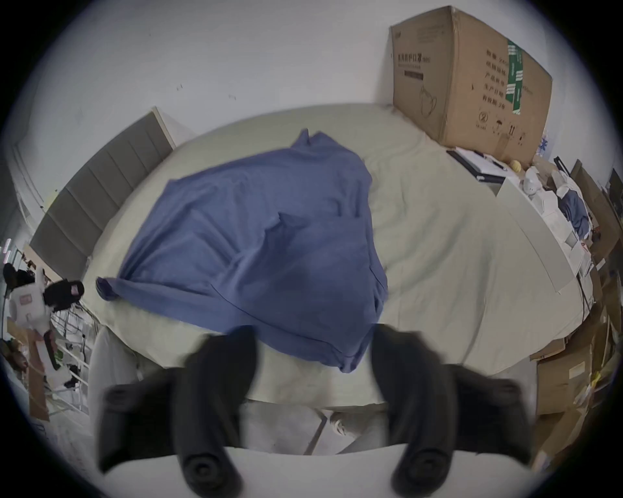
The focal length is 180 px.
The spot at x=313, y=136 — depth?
Roughly 0.475 metres.
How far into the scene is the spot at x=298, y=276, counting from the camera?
Roughly 0.229 metres.
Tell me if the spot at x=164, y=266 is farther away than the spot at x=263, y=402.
Yes.
